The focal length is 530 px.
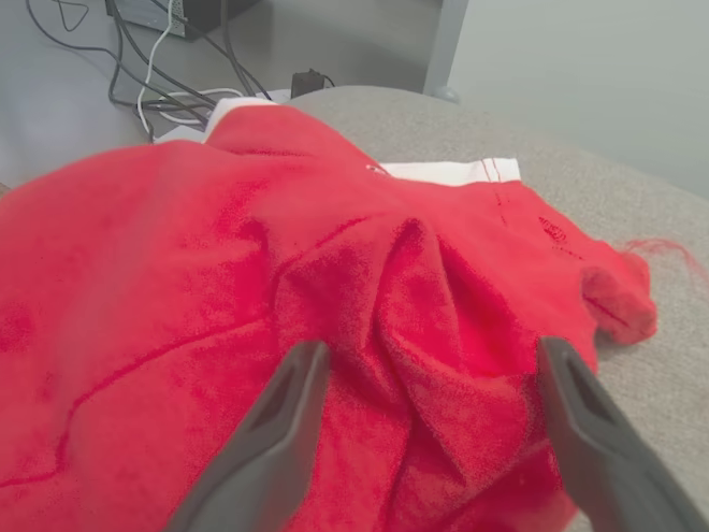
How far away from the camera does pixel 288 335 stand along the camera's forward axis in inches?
4.24

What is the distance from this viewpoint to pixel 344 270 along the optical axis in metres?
0.106

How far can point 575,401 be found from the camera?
0.082 m

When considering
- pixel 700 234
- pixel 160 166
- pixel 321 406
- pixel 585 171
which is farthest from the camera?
pixel 585 171

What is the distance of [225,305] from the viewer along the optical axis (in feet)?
0.367

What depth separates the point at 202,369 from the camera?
107mm

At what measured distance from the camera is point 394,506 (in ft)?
0.326

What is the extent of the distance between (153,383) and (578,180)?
253 mm

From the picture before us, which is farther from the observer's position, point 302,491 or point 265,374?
point 265,374

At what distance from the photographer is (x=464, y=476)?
0.096 m

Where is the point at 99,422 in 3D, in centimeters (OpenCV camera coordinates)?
(-4.6, 2.9, 10.4)

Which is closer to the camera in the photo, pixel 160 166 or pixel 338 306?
pixel 338 306

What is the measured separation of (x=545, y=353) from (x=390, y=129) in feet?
0.735

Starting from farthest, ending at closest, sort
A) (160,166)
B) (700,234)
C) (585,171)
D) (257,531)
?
(585,171), (700,234), (160,166), (257,531)

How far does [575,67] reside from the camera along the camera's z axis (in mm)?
539

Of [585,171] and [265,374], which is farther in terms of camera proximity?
[585,171]

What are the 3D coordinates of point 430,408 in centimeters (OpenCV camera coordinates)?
(1.4, 2.7, 9.8)

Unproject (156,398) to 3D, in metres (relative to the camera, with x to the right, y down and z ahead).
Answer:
(-0.036, 0.025, 0.105)

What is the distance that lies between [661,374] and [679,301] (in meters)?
0.050

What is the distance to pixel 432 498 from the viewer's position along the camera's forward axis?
97 mm

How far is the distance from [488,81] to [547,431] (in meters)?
0.568

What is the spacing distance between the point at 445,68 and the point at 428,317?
58.7cm

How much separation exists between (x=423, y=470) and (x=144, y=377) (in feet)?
0.181
